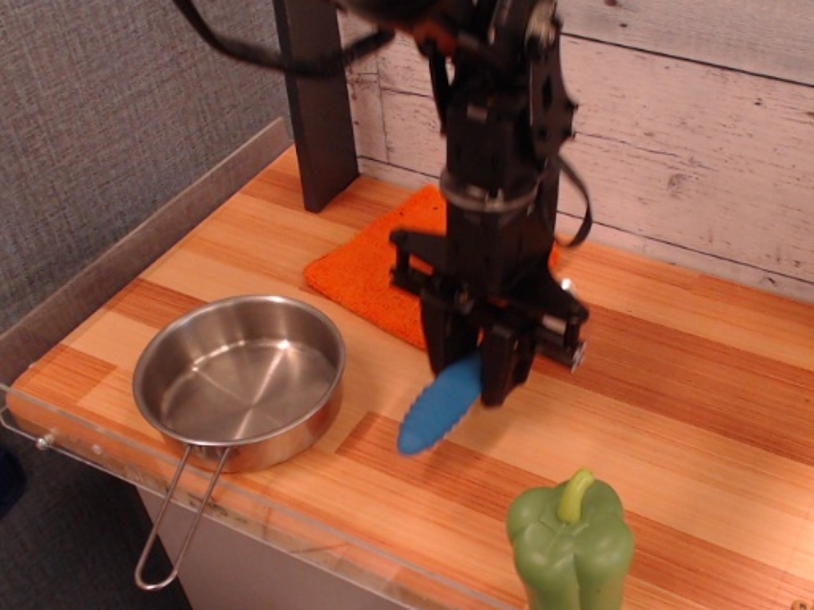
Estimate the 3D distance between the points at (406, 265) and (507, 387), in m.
0.07
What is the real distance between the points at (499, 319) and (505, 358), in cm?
1.8
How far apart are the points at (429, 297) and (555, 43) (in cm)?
12.9
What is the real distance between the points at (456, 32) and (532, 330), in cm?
14.6
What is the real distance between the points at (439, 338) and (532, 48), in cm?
14.9
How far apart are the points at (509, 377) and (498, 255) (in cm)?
6.1
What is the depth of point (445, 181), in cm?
38.6
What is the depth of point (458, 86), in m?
0.38
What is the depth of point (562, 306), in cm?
40.2
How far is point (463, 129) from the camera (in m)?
0.37
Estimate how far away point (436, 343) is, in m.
0.45
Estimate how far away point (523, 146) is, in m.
0.37
